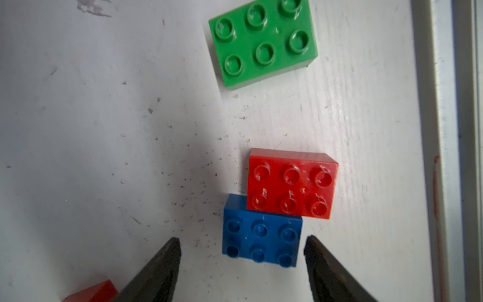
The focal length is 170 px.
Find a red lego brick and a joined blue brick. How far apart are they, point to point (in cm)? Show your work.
Red lego brick: at (290, 178), depth ≈ 9.4 cm
Joined blue brick: at (260, 235), depth ≈ 10.4 cm
Difference across the image ≈ 3.7 cm
Depth difference = 10.4 - 9.4 = 1.0 cm
Straight-line distance = sqrt(difference across the image^2 + depth difference^2) = sqrt(3.7^2 + 1.0^2) = 3.8 cm
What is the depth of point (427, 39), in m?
0.087
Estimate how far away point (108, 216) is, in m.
0.145
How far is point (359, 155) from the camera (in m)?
0.104
